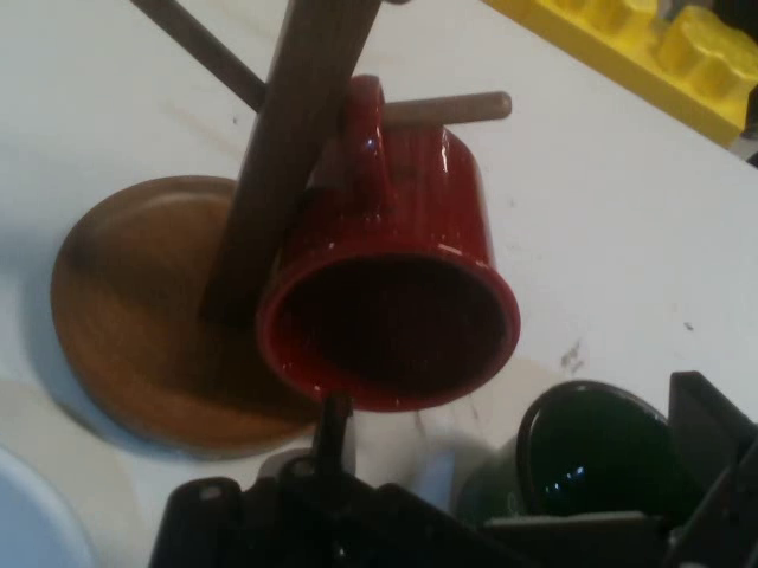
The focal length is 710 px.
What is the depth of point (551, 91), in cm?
58.0
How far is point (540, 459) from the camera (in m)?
0.30
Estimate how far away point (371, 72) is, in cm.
51.0
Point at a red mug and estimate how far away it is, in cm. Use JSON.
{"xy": [387, 308], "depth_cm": 32.0}
